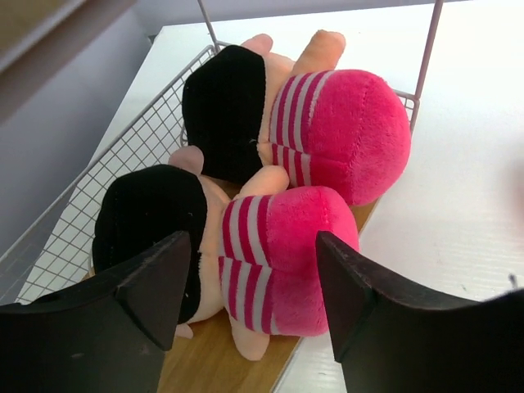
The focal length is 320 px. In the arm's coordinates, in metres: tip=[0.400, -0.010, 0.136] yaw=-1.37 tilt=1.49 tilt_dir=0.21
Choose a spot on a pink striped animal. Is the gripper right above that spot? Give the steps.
Pink striped animal: pixel (259, 237)
Where the gripper would land: (263, 259)
Gap right in the image ≈ -0.001 m
Gap up in the image ≈ 0.010 m
Image right, in the arm's axes = (cos(yaw), sin(yaw)) = (cos(-1.37), sin(-1.37)) = (0.199, -0.980)
Image up, in the arm's axes = (-sin(yaw), cos(yaw)) = (0.980, 0.199)
Move = gap right · image right + gap up · image up = -0.001 · (0.199, -0.980) + 0.010 · (0.980, 0.199) = (0.010, 0.003) m
New position = tip + move = (0.400, -0.010) + (0.010, 0.003) = (0.410, -0.007) m
Distance to move = √(0.010² + 0.003²) = 0.010 m
Lined up (within 0.02 m)? 0.010 < 0.02, so yes
